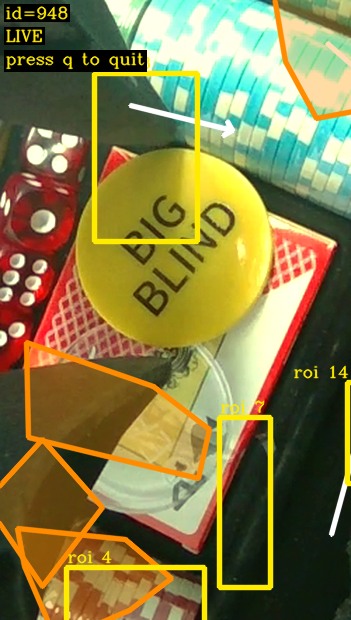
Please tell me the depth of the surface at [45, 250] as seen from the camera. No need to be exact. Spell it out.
One hundred seventy-three millimetres.
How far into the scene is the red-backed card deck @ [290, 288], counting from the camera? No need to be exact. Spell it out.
One hundred fifty-four millimetres.
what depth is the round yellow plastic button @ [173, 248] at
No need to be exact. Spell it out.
One hundred fifty-two millimetres.
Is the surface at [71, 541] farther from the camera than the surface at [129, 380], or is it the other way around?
The surface at [71, 541].
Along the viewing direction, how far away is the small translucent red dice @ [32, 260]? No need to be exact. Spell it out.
One hundred seventy-four millimetres.
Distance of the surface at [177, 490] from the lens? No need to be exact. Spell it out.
One hundred sixty-six millimetres.
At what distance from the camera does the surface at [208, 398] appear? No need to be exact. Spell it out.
One hundred sixty-one millimetres.
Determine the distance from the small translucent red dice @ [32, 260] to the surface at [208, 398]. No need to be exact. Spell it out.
Sixty-two millimetres.
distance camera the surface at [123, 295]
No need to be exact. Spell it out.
One hundred fifty-five millimetres.
